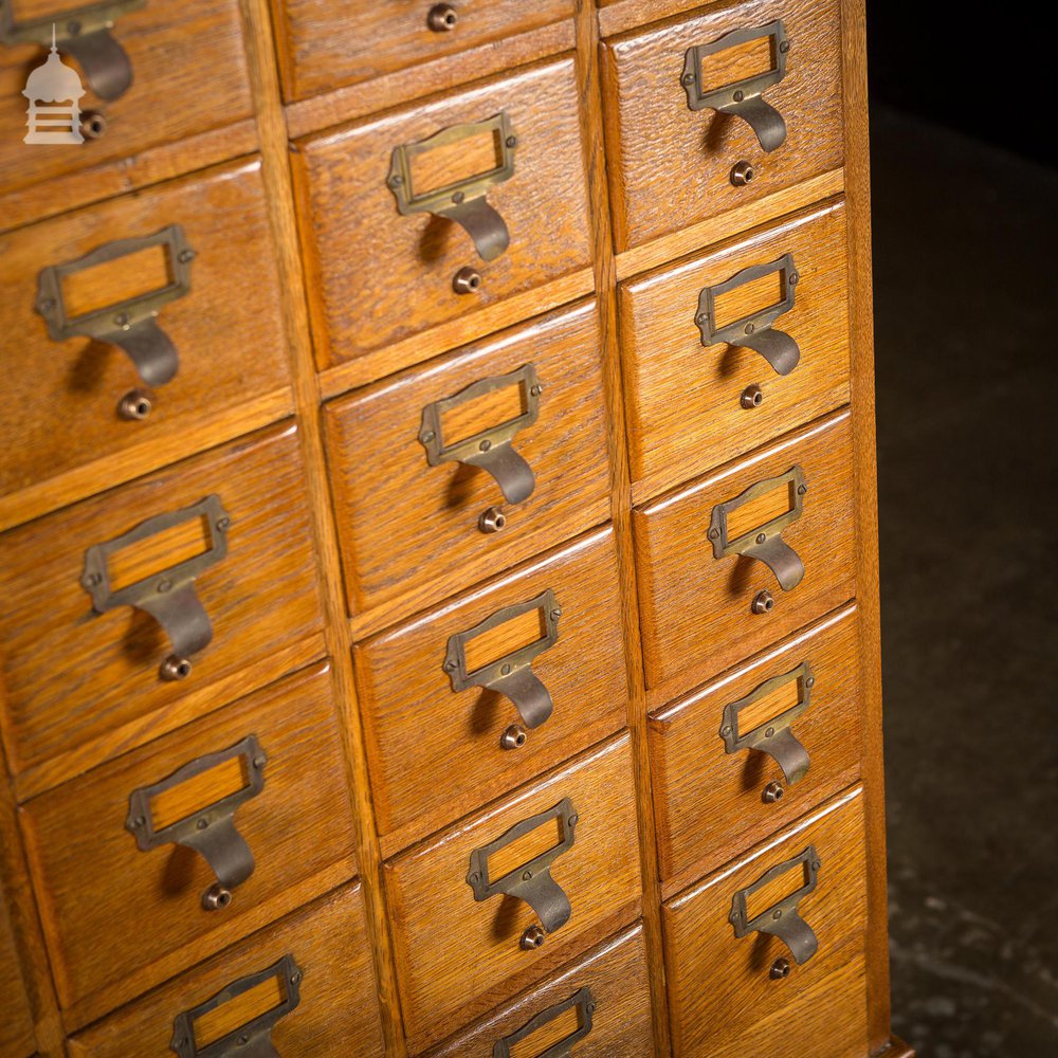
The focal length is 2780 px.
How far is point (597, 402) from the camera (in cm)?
139.0
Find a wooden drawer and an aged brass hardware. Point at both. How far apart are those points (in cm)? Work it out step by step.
Wooden drawer: pixel (180, 869), depth ≈ 129.2 cm
Aged brass hardware: pixel (167, 583), depth ≈ 122.8 cm
Difference across the image ≈ 13.4 cm
Depth difference = 129.2 - 122.8 = 6.4 cm
Straight-line distance = sqrt(difference across the image^2 + depth difference^2) = sqrt(13.4^2 + 6.4^2) = 14.8 cm
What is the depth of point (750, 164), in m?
1.417
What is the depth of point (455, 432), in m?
1.323
